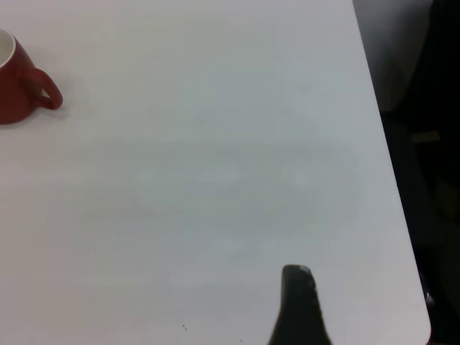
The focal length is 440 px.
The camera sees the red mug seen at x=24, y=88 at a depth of 507 mm.
